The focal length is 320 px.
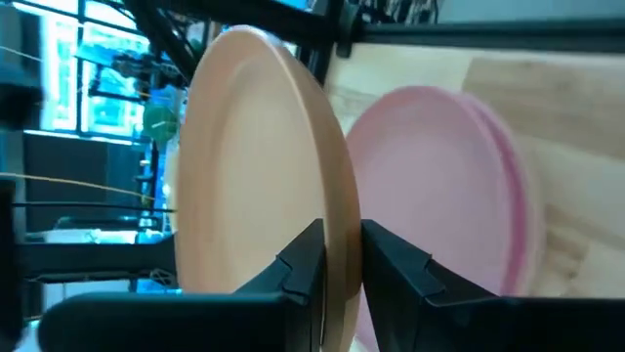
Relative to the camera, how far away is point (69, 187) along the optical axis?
143.67 inches

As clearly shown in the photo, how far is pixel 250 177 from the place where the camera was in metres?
0.181

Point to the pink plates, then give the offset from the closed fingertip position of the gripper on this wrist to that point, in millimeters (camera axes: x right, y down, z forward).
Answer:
(440, 196), offset (86, -6, 134)

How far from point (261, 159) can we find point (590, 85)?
0.613 ft

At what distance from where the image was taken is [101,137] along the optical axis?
3.633 metres

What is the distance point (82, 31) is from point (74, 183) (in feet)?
5.523

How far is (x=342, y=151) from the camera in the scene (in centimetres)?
9.5

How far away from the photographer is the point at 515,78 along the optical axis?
209 millimetres

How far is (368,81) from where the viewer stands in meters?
0.344

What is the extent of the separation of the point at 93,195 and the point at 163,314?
14.900ft

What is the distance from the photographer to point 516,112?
207mm

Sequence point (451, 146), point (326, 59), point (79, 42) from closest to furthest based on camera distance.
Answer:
1. point (451, 146)
2. point (326, 59)
3. point (79, 42)

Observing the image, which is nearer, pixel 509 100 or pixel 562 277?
pixel 562 277

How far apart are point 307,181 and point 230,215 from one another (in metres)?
0.088

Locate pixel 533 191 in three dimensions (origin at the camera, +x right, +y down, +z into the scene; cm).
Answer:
(13.6, 0.8, 19.6)

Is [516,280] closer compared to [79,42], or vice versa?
[516,280]

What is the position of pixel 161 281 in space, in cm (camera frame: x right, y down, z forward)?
(-21.0, 13.9, 42.7)

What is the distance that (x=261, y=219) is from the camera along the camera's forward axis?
0.559 ft
